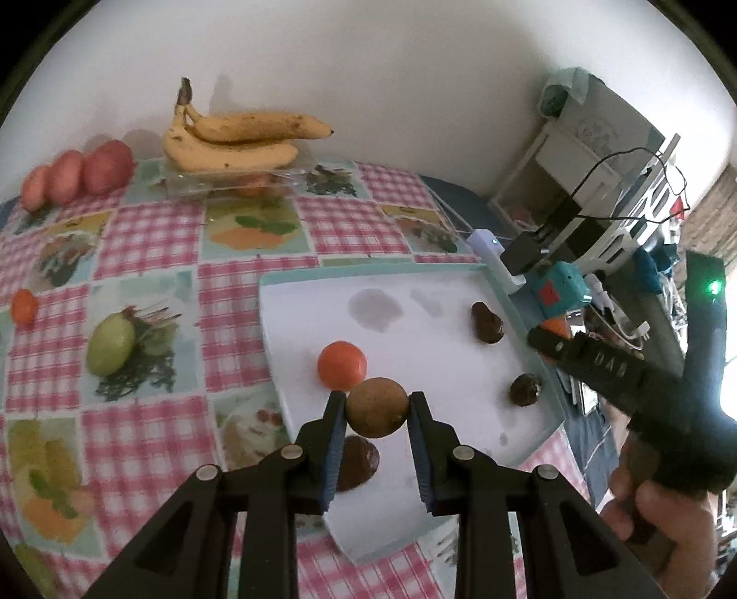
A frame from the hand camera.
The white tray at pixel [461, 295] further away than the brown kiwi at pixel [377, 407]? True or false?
true
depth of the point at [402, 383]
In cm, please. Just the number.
25.1
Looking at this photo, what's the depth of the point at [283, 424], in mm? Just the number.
197
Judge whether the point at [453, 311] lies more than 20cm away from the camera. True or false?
true
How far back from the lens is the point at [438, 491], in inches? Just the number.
2.6
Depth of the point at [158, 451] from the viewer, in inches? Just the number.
5.7
